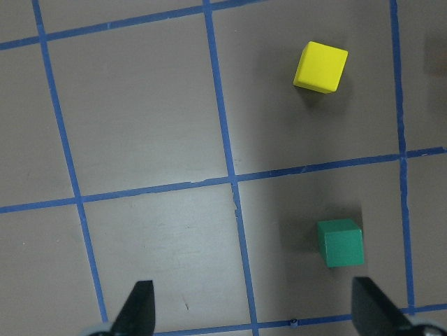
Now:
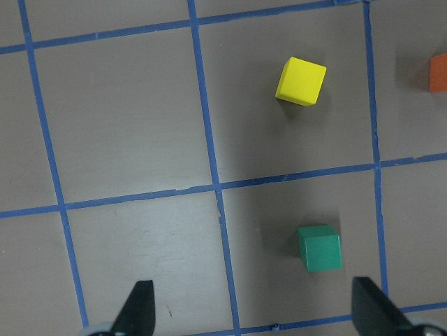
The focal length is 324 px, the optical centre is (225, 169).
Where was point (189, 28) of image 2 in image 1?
[202, 14]
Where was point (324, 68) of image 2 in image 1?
[345, 53]
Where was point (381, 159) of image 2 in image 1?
[407, 149]
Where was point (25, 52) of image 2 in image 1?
[38, 44]
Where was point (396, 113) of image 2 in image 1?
[424, 100]
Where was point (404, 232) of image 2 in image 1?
[431, 226]
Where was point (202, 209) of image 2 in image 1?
[217, 202]
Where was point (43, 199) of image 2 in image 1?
[60, 192]
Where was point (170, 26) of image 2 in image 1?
[183, 13]
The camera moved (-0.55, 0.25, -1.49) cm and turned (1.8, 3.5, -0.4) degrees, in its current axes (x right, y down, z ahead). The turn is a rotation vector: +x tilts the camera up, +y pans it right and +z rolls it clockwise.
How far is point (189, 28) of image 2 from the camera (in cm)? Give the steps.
Same point in image 1: (202, 14)
Lens distortion: small
With the camera's turn undone = (202, 14) rotated by (-1.8, -3.5, 0.4) degrees = (184, 25)
Parallax in x = 184 − 189 = -5 px, too small to triangulate
Estimated depth ≈ 46.0 cm
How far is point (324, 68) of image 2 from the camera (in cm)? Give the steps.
Same point in image 1: (345, 53)
Lens distortion: small
With the camera's turn undone = (345, 53) rotated by (-1.8, -3.5, 0.4) degrees = (323, 67)
Parallax in x = 323 − 324 = -1 px, too small to triangulate
Estimated depth ≈ 41.9 cm
